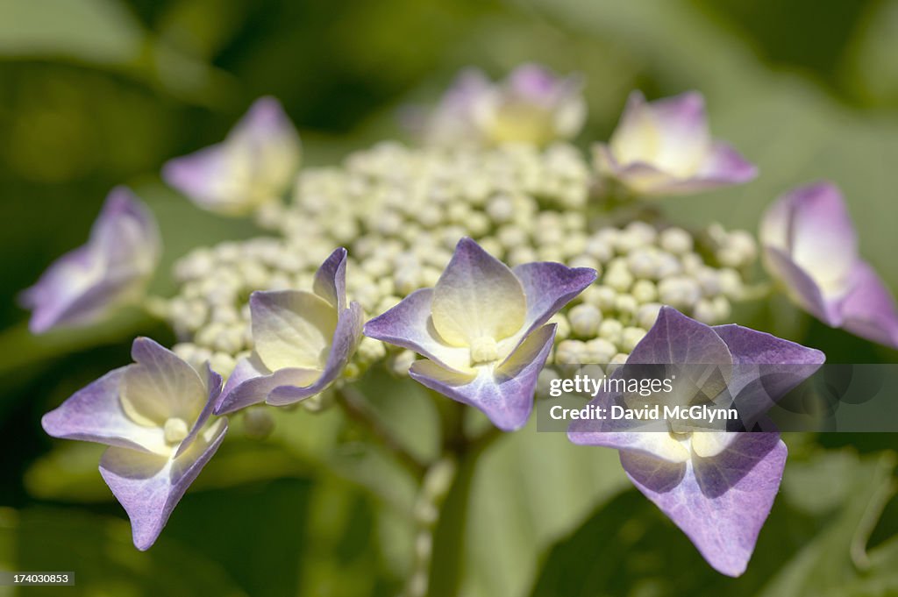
[INFO] camera depth of the purple sterile floret at (719, 459) (millimeters): 143
[INFO] the flower stem at (378, 428) distance from viewpoint (millimeters): 176
[INFO] the cream colored petal at (477, 298) depth (from camera) (millimeters): 148
[INFO] proximity winner the cluster of tiny buds at (424, 232) vs the white and purple petal at (716, 495): white and purple petal
[INFO] depth of the point at (580, 337) (millimeters): 157
[INFO] Euclidean the white and purple petal at (716, 495)–the cream colored petal at (477, 298) (millimeters): 34
[INFO] camera-nearest of the point at (28, 349) and the point at (696, 380): point at (696, 380)
[INFO] measured depth of the point at (584, 357) (millimeters): 152
